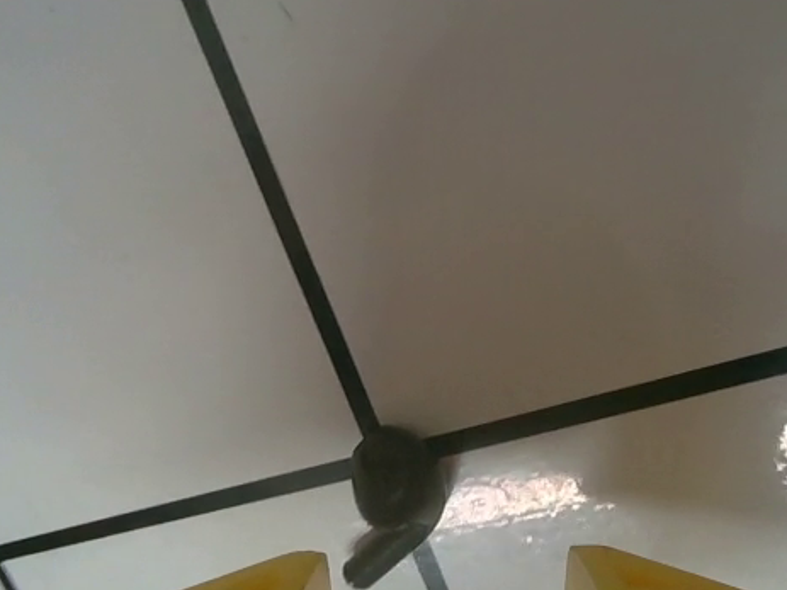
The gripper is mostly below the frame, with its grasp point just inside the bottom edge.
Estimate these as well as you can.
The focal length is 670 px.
Robot, how far forward along the tool axis is the black earbud at (393, 490) from your fingertips? Give it in centimeters. Leave out the unit.
1.5

For alignment with the black earbud at (393, 490), how should the TCP move sideways and vertically in the tool frame? Give it in centimeters. Leave out the unit. Count left and down as positive.
(+0.8, -0.4)

